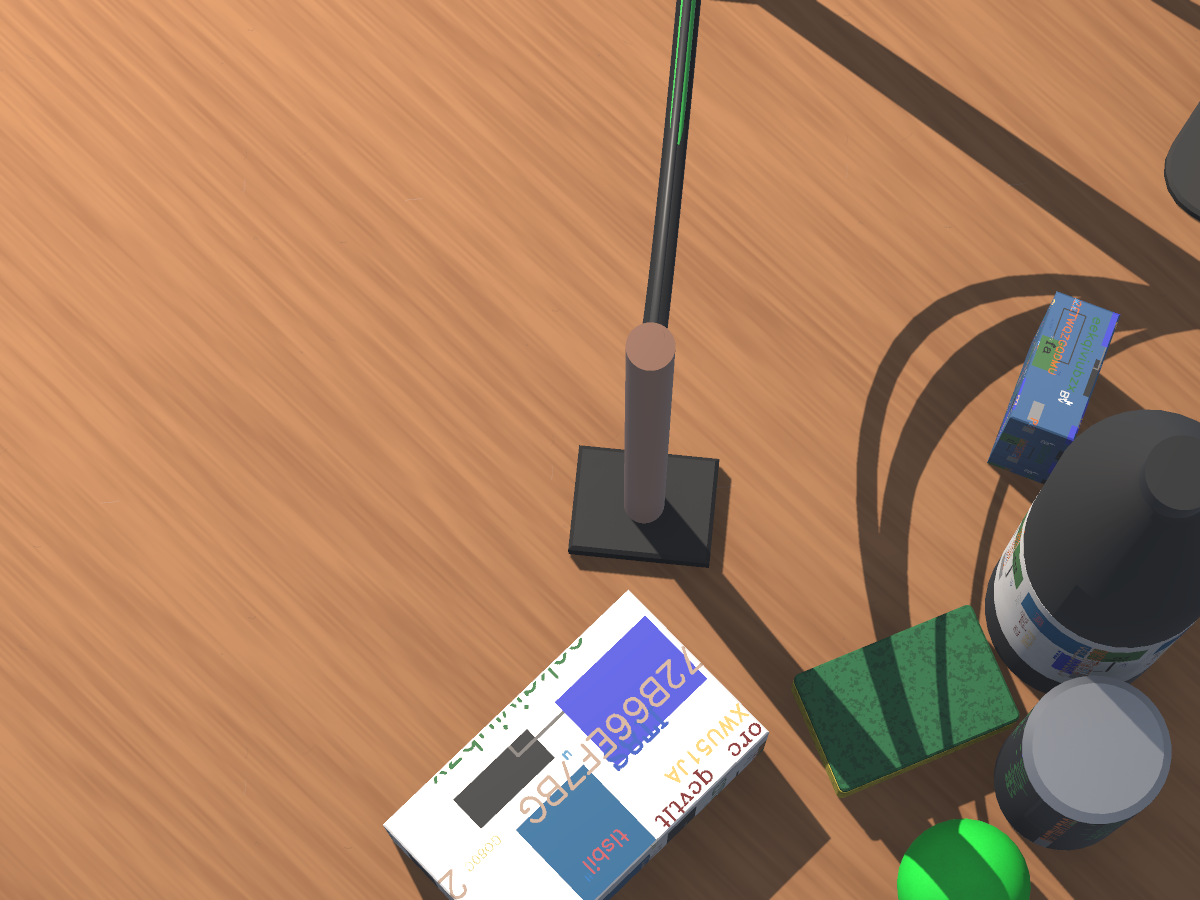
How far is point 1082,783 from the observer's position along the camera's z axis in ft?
4.82

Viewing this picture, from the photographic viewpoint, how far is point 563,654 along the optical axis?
154.3 cm

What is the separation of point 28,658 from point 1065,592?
20.25 inches

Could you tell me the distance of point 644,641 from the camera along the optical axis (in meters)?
1.54

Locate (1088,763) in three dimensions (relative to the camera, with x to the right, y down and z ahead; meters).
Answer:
(0.215, 0.138, 1.471)

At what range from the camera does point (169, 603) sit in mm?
1612

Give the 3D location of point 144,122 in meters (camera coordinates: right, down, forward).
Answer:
(-0.227, -0.163, 1.666)

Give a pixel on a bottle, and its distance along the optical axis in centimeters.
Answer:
(1104, 555), 135.7 centimeters

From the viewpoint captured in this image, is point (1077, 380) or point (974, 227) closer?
point (1077, 380)

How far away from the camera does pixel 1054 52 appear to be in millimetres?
1672

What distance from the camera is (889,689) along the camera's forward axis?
1.57 metres

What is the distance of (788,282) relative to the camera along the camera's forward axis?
164.6cm

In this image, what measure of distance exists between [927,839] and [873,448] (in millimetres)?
201

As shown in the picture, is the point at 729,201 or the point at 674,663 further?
the point at 729,201

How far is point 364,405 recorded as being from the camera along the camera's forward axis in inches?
64.31

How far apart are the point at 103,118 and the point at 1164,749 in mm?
610

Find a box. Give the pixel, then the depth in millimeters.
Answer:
[1053, 387], 1532 millimeters

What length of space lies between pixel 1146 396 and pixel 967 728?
195 millimetres
